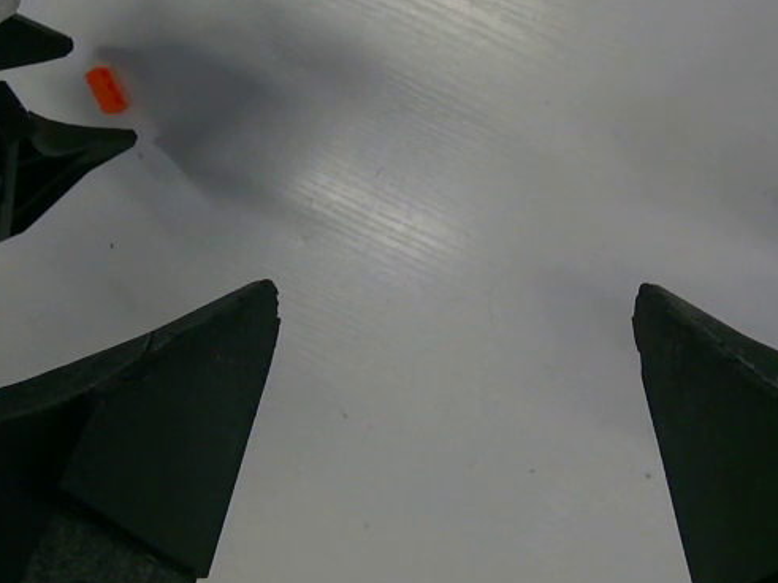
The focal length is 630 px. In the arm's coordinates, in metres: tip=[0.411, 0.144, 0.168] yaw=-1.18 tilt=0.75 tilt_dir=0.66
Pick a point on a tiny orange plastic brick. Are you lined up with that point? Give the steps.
Tiny orange plastic brick: at (105, 84)
Spot straight below the gripper: (546, 209)
Error right in the image ~ -0.241 m
Error up in the image ~ 0.061 m
Image right, in the arm's axes = (cos(yaw), sin(yaw)) = (cos(-1.18), sin(-1.18)) = (0.381, -0.925)
Image up, in the arm's axes = (-sin(yaw), cos(yaw)) = (0.925, 0.381)
Move = error right * image right + error up * image up = -0.241 * (0.381, -0.925) + 0.061 * (0.925, 0.381) = (-0.035, 0.246) m
Goal = tip + move = (0.411, 0.144) + (-0.035, 0.246) = (0.376, 0.390) m
Length of the move = sqrt((-0.035)**2 + 0.246**2) = 0.248 m
Lined up (within 0.02 m)? 0.248 >= 0.02, so no
